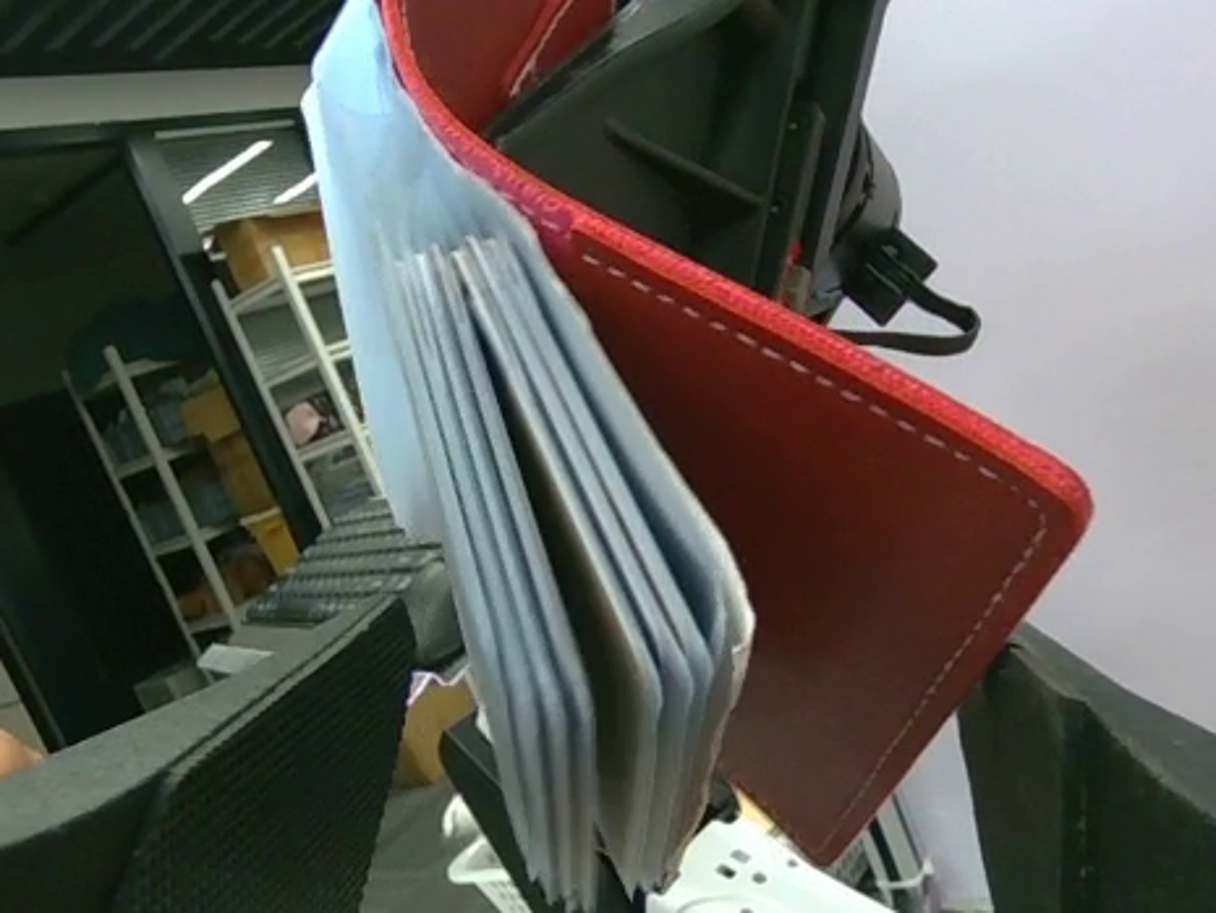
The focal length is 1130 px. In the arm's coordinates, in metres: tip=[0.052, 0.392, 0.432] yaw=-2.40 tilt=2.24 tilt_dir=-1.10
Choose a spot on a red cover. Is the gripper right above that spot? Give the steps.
Red cover: at (903, 519)
Going straight down, the gripper lands at: (682, 627)
Error right in the picture ≈ 0.028 m
Error up in the picture ≈ -0.036 m (as if seen from straight overhead; perspective puts the point's pixel above the landing spot)
Picture right, in the arm's axes = (cos(yaw), sin(yaw)) = (cos(-2.40), sin(-2.40)) = (-0.737, -0.675)
Picture up, in the arm's axes = (-sin(yaw), cos(yaw)) = (0.675, -0.737)
Move = error right × picture right + error up × picture up = 0.028 × (-0.737, -0.675) + (-0.036) × (0.675, -0.737) = (-0.045, 0.008) m
Goal = tip + move = (0.052, 0.392) + (-0.045, 0.008) = (0.007, 0.400) m
Length of the move = √((-0.045)² + 0.008²) = 0.046 m
Lined up (within 0.02 m)? 0.046 ≥ 0.02, so no
